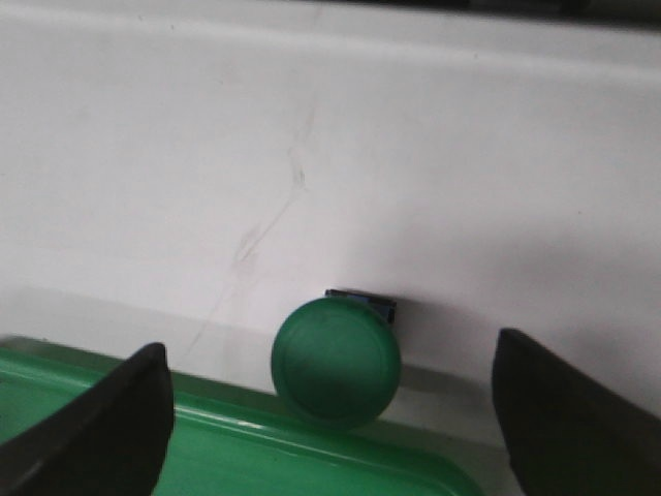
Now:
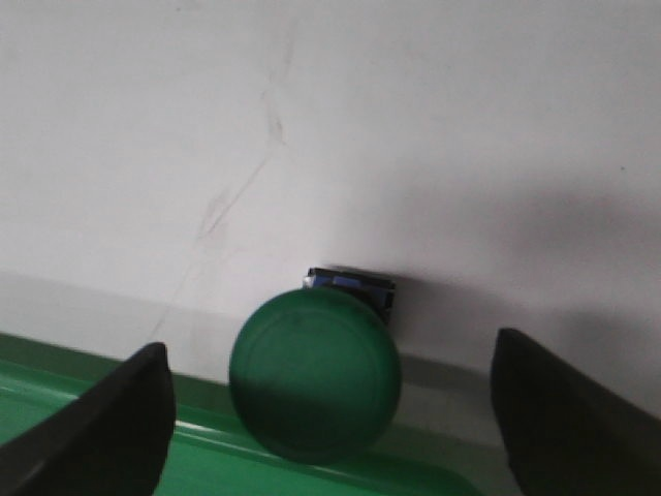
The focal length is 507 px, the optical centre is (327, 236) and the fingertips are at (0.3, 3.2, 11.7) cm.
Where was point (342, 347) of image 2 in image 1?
[357, 339]
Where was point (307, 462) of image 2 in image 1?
[326, 429]
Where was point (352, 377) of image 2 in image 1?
[364, 362]
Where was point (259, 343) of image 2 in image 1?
[294, 336]
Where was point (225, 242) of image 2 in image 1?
[255, 268]
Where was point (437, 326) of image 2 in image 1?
[432, 339]
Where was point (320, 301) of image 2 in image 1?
[340, 305]
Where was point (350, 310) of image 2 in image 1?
[363, 312]
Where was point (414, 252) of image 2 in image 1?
[412, 278]
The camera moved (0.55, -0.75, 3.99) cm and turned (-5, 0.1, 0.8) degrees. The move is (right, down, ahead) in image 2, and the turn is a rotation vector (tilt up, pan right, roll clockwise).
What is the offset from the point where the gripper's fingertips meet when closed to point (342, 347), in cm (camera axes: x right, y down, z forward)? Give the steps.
Same point in image 1: (357, 339)
Lens distortion: small
Without the rotation = (357, 339) rotated by (5, -0.1, -0.8) degrees = (357, 293)
Parallax in y = 293 − 347 = -54 px
Pixels from centre = 293 − 236 = 57 px
Depth = (focal length × move down − pixels from centre × move ahead) ÷ parallax = (507 × (-0.75) − 57 × 3.99) ÷ (-54) = (-380.25 − 227.43) ÷ (-54) = -607.68 ÷ (-54) = 11.3 cm
Right of the camera = (x − centre x) × depth ÷ focal length = (342 − 327) × 11.3 ÷ 507 = 0.3 cm
Down from the camera = (y − centre y) × depth ÷ focal length = (347 − 236) × 11.3 ÷ 507 = 2.5 cm
Offset = (right, down, depth) − fingertips = (0.3, 2.5, 11.3) − (0.3, 3.2, 11.7) = (0.0, -0.7, -0.4) cm
If I closed now, would that point be between the fingertips? yes
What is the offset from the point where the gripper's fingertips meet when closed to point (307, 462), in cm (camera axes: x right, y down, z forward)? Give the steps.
Same point in image 1: (326, 429)
Lens distortion: small
Without the rotation = (326, 429) rotated by (5, -0.1, -0.8) degrees = (327, 380)
Parallax in y = 380 − 462 = -82 px
Pixels from centre = 380 − 236 = 144 px
Depth = (focal length × move down − pixels from centre × move ahead) ÷ parallax = (507 × (-0.75) − 144 × 3.99) ÷ (-82) = (-380.25 − 574.56) ÷ (-82) = -954.81 ÷ (-82) = 11.6 cm
Right of the camera = (x − centre x) × depth ÷ focal length = (307 − 327) × 11.6 ÷ 507 = -0.5 cm
Down from the camera = (y − centre y) × depth ÷ focal length = (462 − 236) × 11.6 ÷ 507 = 5.2 cm
Offset = (right, down, depth) − fingertips = (-0.5, 5.2, 11.6) − (0.3, 3.2, 11.7) = (-0.8, 2.0, -0.1) cm
If I closed now, would that point be between the fingertips? maybe
